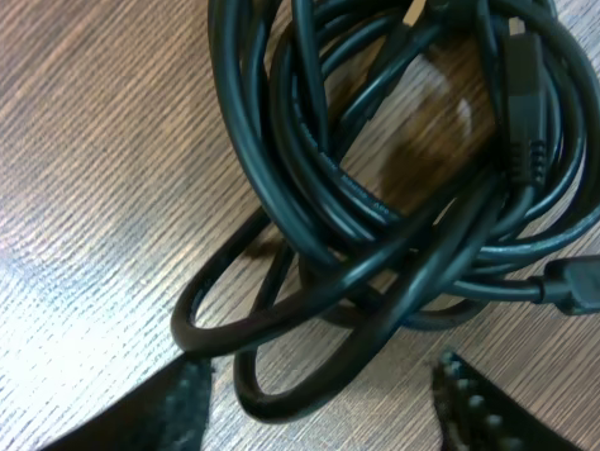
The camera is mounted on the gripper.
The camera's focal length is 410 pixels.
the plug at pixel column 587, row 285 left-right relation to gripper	right
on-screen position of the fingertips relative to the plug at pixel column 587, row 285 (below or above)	below
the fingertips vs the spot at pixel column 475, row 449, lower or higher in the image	higher
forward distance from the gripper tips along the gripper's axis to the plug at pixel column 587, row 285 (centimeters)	1.2
